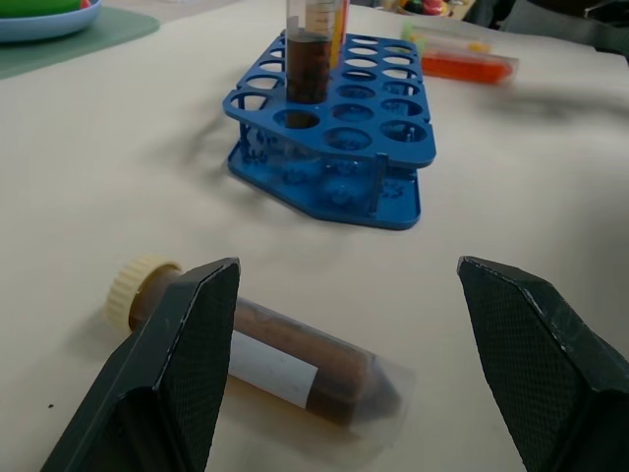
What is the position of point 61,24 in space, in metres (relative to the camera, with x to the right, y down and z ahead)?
(-0.267, -0.225, 0.404)

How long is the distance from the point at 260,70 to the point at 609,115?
1.181 feet

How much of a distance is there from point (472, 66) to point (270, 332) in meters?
0.414

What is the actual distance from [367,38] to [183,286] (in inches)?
14.87

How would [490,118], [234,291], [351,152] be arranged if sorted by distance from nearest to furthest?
[234,291]
[351,152]
[490,118]

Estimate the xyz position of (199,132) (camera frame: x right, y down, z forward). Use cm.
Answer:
(-8.9, -8.2, 30.1)

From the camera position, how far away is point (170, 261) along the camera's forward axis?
0.162 meters

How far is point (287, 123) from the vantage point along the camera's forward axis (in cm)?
24.3

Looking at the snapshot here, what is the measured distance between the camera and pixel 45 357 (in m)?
0.150

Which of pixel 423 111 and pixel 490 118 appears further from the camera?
pixel 490 118

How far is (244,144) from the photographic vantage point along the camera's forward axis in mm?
269

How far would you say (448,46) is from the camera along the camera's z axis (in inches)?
18.95

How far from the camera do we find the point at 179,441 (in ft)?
0.207

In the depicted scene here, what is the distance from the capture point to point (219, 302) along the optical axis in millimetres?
88

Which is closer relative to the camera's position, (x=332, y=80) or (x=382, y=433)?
(x=382, y=433)

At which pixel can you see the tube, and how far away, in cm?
(286, 365), 13.7 cm

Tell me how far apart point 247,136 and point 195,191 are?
2.17 inches

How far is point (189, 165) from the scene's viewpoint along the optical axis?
26.7cm
